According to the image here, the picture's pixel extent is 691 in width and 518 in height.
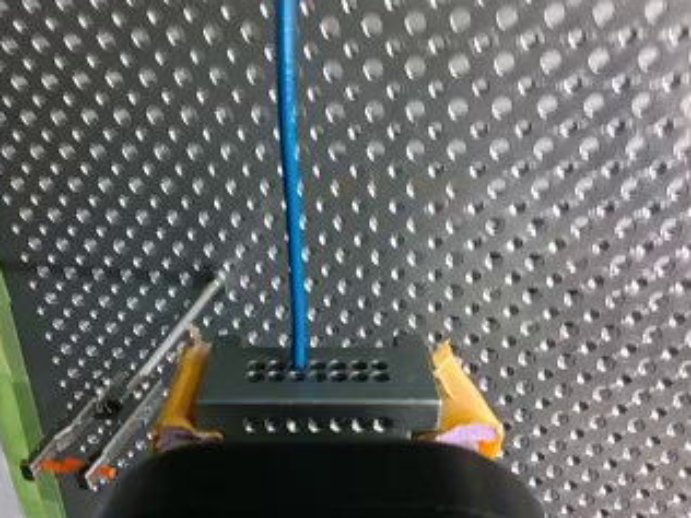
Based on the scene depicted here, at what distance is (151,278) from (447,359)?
307 millimetres

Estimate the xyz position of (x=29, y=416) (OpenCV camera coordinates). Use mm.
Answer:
(-238, 118, 481)

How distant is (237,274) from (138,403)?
0.385ft

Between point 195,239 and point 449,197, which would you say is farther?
point 195,239

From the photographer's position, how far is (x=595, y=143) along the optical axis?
314mm

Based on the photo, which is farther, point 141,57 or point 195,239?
point 195,239

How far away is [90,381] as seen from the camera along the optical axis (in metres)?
0.451

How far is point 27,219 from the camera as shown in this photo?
1.321ft

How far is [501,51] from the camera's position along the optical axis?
30.5 centimetres

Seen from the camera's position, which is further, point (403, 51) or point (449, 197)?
point (449, 197)

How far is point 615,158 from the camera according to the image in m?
0.315

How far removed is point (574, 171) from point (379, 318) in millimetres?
131

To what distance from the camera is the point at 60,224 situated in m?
0.398

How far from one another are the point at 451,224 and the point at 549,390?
4.49 inches

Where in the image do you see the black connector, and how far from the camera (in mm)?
(318, 390), 113 mm

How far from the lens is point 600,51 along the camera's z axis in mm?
297

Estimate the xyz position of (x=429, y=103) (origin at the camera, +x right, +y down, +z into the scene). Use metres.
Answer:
(0.040, -0.074, 0.321)

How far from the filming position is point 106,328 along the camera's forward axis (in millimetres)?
427
